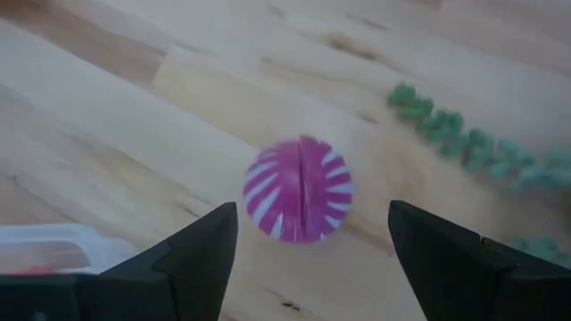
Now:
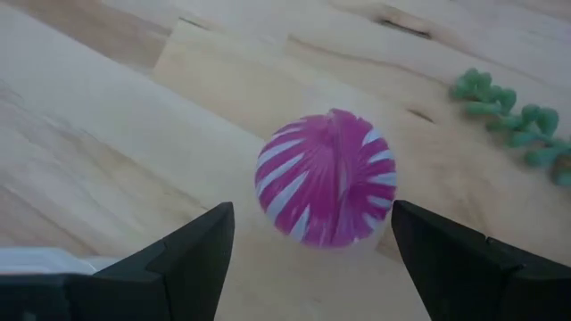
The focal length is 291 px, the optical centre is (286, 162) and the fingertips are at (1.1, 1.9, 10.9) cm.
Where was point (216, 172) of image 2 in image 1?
[210, 170]
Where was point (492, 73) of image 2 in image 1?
[416, 85]
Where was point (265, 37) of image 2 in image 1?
[244, 58]
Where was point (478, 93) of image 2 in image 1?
[407, 101]
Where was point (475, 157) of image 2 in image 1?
[407, 150]
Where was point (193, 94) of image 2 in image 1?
[186, 105]
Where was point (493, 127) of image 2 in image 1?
[419, 127]
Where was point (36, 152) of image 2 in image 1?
[49, 154]
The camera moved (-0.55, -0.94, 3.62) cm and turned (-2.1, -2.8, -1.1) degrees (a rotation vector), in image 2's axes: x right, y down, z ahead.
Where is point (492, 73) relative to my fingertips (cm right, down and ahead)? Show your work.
Match in image 1: (416, 85)
Lens distortion: small
With the camera's turn undone = (416, 85) rotated by (2.1, 2.8, 1.1) degrees = (437, 74)
Disparity in x = 437 − 492 = -55 px
Pixels from centre = 437 − 286 = 151 px
Depth = (focal length × move right − pixels from centre × move ahead) / disparity = (291 × (-0.55) − 151 × 3.62) / (-55) = (-160.05 − 546.62) / (-55) = -706.67 / (-55) = 12.8 cm
Right of the camera = (x − centre x) × depth / focal length = (492 − 286) × 12.8 / 291 = 9.1 cm
Down from the camera = (y − centre y) × depth / focal length = (73 − 162) × 12.8 / 291 = -3.9 cm
Offset = (right, down, depth) − fingertips = (9.1, -3.9, 12.8) − (1.1, 1.9, 10.9) = (8.0, -5.8, 1.9) cm
Is that point where the fingertips would close? no
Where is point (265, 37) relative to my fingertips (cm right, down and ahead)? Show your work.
Match in image 1: (244, 58)
Lens distortion: small
With the camera's turn undone = (244, 58) rotated by (2.1, 2.8, 1.1) degrees = (260, 46)
Disparity in y = 46 − 37 = 9 px, too small to triangulate
Depth by eye ≈ 15.2 cm
Right of the camera = (x − centre x) × depth / focal length = (265 − 286) × 15.2 / 291 = -1.1 cm
Down from the camera = (y − centre y) × depth / focal length = (37 − 162) × 15.2 / 291 = -6.5 cm
Offset = (right, down, depth) − fingertips = (-1.1, -6.5, 15.2) − (1.1, 1.9, 10.9) = (-2.2, -8.4, 4.3) cm
Is that point where the fingertips would close? no
